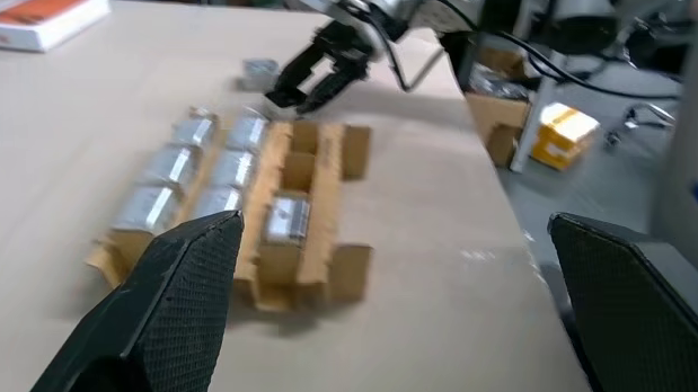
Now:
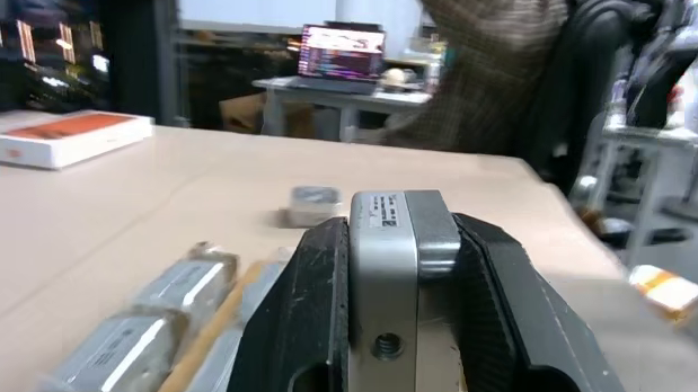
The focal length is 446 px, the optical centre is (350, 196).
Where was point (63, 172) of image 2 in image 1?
[50, 54]
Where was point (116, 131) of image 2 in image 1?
[82, 11]
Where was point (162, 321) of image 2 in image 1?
[189, 151]
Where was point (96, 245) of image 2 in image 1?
[110, 112]
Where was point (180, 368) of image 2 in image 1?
[203, 171]
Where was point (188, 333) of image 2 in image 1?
[203, 156]
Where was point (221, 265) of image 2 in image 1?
[210, 121]
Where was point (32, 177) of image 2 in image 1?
[27, 59]
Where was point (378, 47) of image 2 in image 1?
out of view
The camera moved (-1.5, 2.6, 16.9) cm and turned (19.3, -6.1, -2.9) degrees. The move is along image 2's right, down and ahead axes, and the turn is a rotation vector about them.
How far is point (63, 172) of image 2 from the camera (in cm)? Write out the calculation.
Match in image 1: (50, 54)
Lens distortion: small
With the camera's turn undone = (50, 54) rotated by (-19.3, 6.1, 2.9) degrees = (130, 200)
Parallax in x = 130 - 63 = 67 px
Pixels from centre = 130 - 350 = -220 px
Depth = (focal length · move right - pixels from centre · move ahead) / parallax = (446 · (-1.5) - (-220) · 16.9) / 67 = (-669 - (-3718)) / 67 = 3049 / 67 = 45.5 cm
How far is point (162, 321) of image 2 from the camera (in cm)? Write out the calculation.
Match in image 1: (189, 151)
Lens distortion: small
With the camera's turn undone = (189, 151) rotated by (-19.3, 6.1, 2.9) degrees = (237, 296)
Parallax in x = 237 - 162 = 75 px
Pixels from centre = 237 - 350 = -113 px
Depth = (focal length · move right - pixels from centre · move ahead) / parallax = (446 · (-1.5) - (-113) · 16.9) / 75 = (-669 - (-1909.7)) / 75 = 1240.7 / 75 = 16.5 cm
